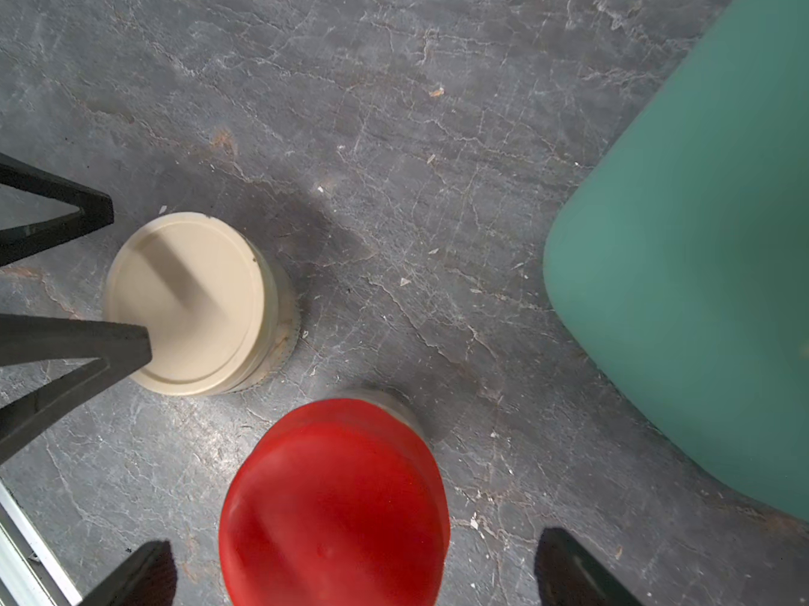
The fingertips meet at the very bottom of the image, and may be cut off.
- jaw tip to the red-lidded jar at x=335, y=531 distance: 1.7 centimetres
